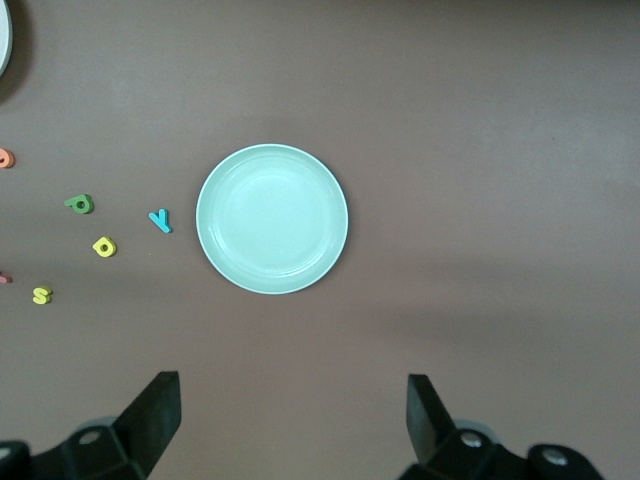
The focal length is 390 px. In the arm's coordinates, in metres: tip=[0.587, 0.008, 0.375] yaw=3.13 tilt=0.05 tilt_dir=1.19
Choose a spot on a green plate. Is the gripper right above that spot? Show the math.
Green plate: at (272, 218)
Spot straight below the gripper: (316, 241)
Offset right in the picture ~ -0.059 m
Offset up in the picture ~ 0.032 m
Picture right, in the arm's axes = (cos(yaw), sin(yaw)) = (cos(3.13), sin(3.13)) = (-1.000, 0.012)
Picture up, in the arm's axes = (-sin(yaw), cos(yaw)) = (-0.012, -1.000)
Move = offset right * picture right + offset up * picture up = -0.059 * (-1.000, 0.012) + 0.032 * (-0.012, -1.000) = (0.059, -0.033) m
New position = tip + move = (0.587, 0.008) + (0.059, -0.033) = (0.646, -0.025) m
Distance to move = sqrt(0.059**2 + (-0.033)**2) = 0.068 m
Lined up (within 0.02 m)? 0.068 >= 0.02, so no
